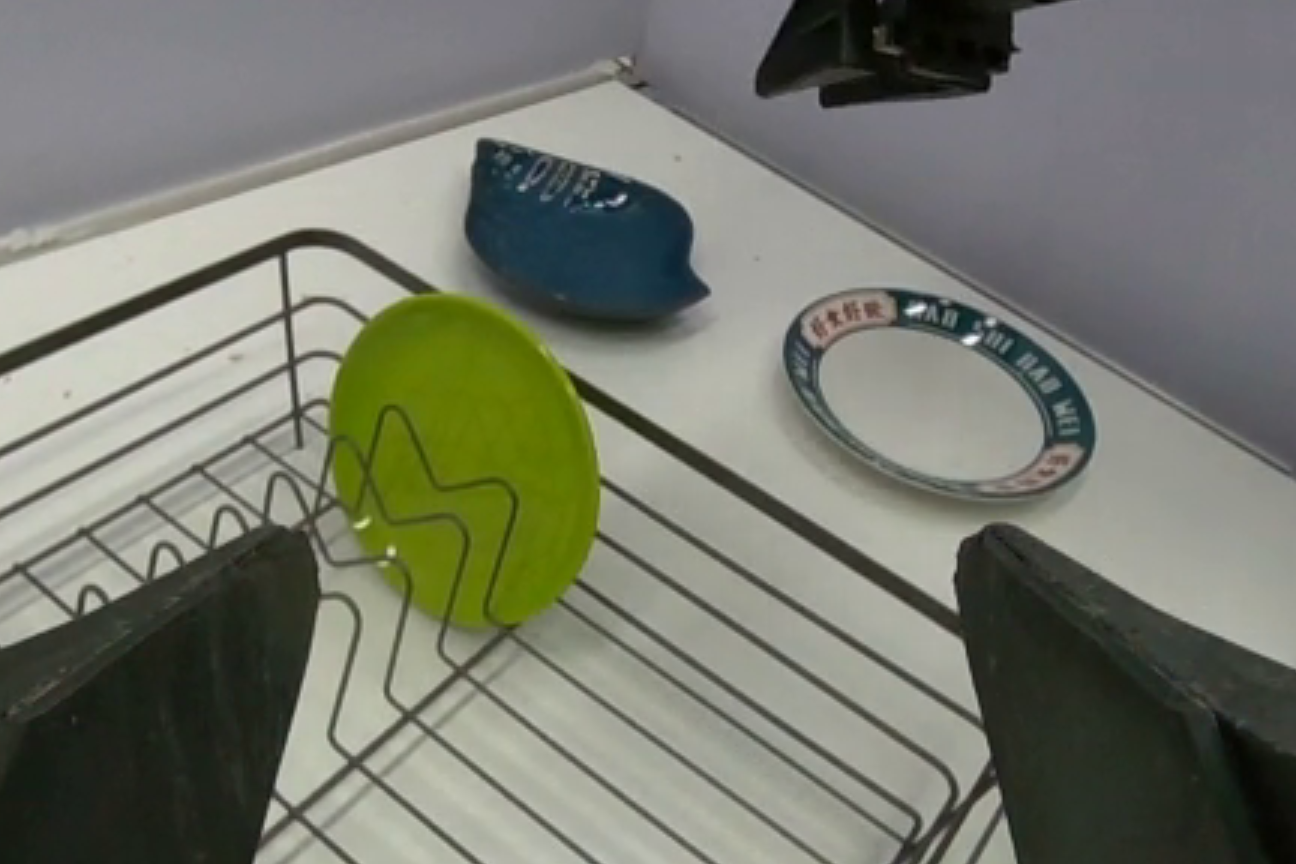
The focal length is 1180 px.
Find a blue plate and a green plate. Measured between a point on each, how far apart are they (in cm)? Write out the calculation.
Blue plate: at (577, 226), depth ≈ 77.8 cm
Green plate: at (466, 460), depth ≈ 51.1 cm
Gap in the image plane ≈ 14.6 cm
Depth gap = 77.8 - 51.1 = 26.7 cm
Distance = sqrt(gap in the image plane^2 + depth gap^2) = sqrt(14.6^2 + 26.7^2) = 30.4 cm
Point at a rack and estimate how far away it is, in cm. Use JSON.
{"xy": [616, 787], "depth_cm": 48.0}
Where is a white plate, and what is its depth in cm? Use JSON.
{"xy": [940, 397], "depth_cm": 73.8}
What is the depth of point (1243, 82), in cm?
74.5
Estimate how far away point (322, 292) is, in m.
0.704
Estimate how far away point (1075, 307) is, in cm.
88.1
